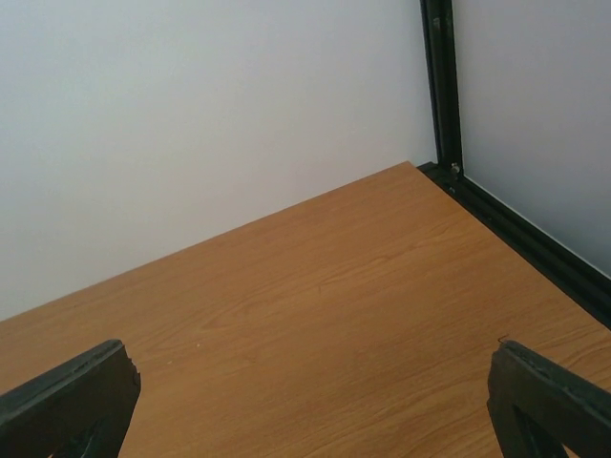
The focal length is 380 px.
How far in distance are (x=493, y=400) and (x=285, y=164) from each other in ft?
1.640

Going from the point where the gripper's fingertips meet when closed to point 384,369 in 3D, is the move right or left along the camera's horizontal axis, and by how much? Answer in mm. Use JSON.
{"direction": "right", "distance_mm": 68}

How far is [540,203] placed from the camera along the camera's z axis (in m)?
0.446

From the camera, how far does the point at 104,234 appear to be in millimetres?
562

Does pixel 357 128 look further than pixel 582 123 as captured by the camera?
Yes

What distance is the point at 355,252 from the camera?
46.9 cm

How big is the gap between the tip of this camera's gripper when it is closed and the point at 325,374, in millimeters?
270

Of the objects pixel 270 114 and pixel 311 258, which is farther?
pixel 270 114

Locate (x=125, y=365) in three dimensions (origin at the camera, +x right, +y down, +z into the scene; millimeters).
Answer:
(-43, 33, 89)

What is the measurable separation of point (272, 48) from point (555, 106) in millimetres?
327

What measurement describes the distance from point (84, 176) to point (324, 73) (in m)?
0.357

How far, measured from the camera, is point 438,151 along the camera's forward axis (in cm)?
59.8

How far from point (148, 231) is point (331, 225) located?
0.283 m

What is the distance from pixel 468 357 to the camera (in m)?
0.317

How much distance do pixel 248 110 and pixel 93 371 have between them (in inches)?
18.66

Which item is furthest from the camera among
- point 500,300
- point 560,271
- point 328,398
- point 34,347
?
point 34,347

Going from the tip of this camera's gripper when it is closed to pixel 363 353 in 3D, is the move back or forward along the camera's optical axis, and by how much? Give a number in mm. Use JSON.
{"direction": "forward", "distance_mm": 255}

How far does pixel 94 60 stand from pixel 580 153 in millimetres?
539

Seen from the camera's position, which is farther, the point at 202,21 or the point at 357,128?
the point at 357,128

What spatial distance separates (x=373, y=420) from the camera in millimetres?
298

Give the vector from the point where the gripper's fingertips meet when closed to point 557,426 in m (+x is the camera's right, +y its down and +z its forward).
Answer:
(0.045, 0.002, -0.028)

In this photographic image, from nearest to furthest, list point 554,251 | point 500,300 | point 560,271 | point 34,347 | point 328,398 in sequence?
point 328,398 < point 500,300 < point 560,271 < point 554,251 < point 34,347

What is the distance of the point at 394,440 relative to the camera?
28.2 centimetres

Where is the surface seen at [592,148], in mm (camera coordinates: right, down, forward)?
(266, -74, 343)

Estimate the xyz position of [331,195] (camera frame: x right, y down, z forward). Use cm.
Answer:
(4.1, -5.2, 59.4)

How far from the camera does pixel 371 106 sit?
54.3 cm

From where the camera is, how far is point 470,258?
1.323 ft
